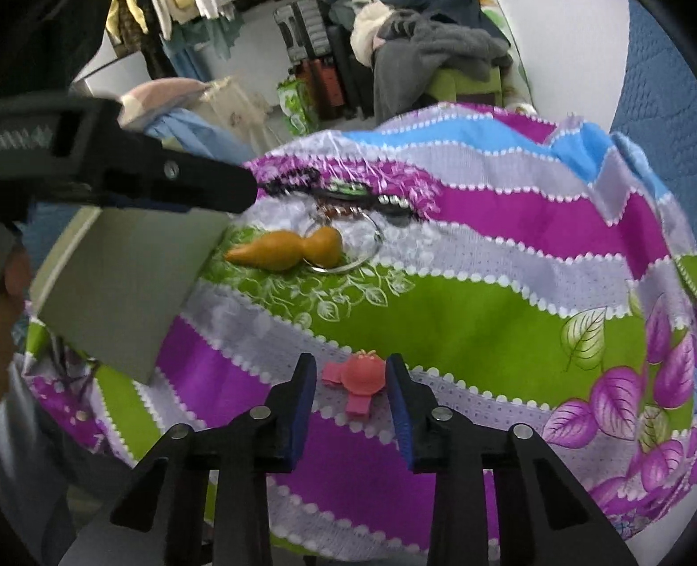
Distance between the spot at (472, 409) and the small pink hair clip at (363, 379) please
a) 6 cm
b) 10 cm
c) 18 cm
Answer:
a)
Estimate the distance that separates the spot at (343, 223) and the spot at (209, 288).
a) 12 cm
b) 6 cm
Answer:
a)
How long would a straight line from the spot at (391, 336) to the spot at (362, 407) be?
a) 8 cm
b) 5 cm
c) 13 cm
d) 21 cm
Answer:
b)
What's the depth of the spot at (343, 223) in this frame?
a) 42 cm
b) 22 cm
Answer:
b)
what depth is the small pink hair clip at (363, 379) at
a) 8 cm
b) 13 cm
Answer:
b)
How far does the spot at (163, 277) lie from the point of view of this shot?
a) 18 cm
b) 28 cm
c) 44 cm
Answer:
a)
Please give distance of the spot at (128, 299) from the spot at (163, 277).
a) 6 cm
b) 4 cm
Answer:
b)
